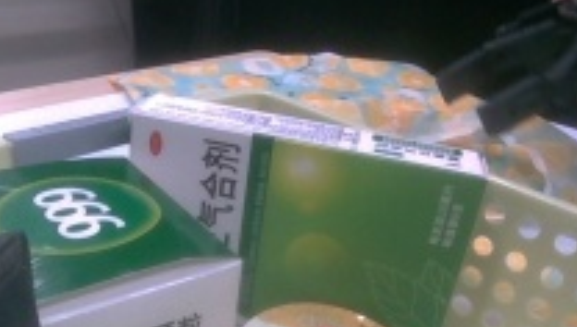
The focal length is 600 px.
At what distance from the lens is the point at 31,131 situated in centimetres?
24.0

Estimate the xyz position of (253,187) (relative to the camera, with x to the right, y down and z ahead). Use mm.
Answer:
(-14, 10, 243)

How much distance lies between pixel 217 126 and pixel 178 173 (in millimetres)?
26

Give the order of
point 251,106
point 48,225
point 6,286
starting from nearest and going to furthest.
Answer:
point 6,286
point 48,225
point 251,106

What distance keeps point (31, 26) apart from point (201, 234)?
1591 mm

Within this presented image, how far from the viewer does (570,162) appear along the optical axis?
476mm

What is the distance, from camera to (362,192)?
0.776 feet

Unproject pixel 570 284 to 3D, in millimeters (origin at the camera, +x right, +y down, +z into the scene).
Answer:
(112, 49, 244)

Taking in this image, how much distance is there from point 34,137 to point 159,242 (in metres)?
0.087

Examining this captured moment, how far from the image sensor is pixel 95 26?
1.738m

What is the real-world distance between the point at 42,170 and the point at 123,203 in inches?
1.55

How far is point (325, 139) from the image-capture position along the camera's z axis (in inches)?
9.36

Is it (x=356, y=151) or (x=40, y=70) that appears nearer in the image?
(x=356, y=151)

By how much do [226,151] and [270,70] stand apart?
419 millimetres

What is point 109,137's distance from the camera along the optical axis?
10.35 inches

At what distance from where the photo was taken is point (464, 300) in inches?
10.76

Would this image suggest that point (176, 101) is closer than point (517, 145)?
Yes

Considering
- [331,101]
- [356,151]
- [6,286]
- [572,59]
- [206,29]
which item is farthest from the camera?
[206,29]

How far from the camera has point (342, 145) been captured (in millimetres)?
234

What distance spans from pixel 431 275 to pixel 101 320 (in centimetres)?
13.7

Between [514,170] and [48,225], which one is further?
[514,170]

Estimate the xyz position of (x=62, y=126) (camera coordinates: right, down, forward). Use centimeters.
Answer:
(-9.6, -1.6, 25.2)

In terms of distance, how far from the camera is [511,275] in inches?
10.18
